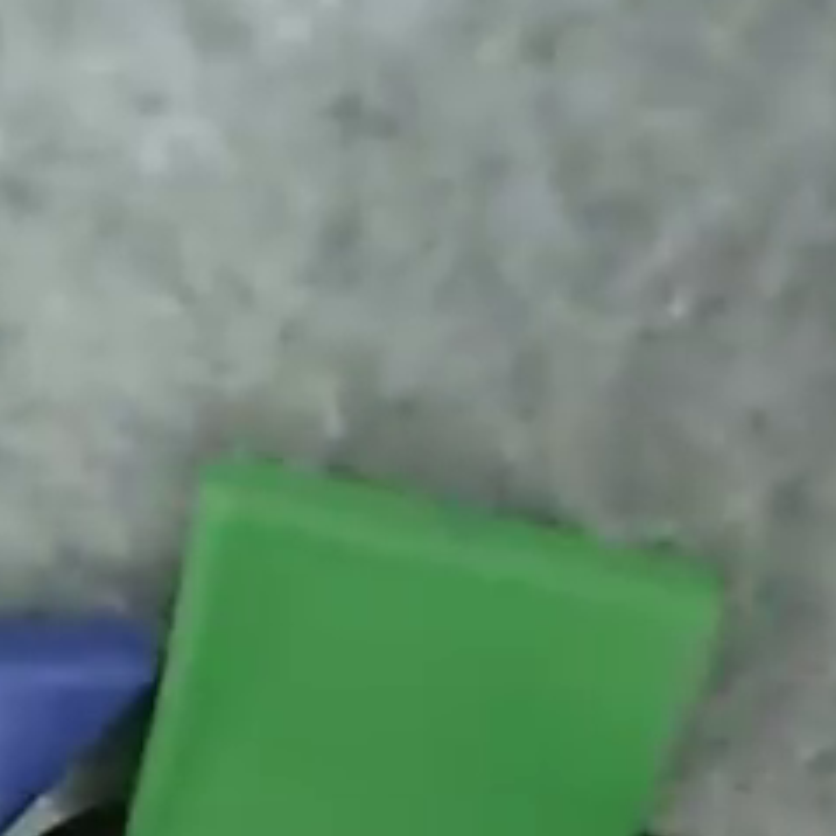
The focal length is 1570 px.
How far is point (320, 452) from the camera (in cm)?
10.7
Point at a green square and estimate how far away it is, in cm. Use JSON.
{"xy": [424, 704], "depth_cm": 10.3}
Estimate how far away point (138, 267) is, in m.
0.103
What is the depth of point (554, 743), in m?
0.104
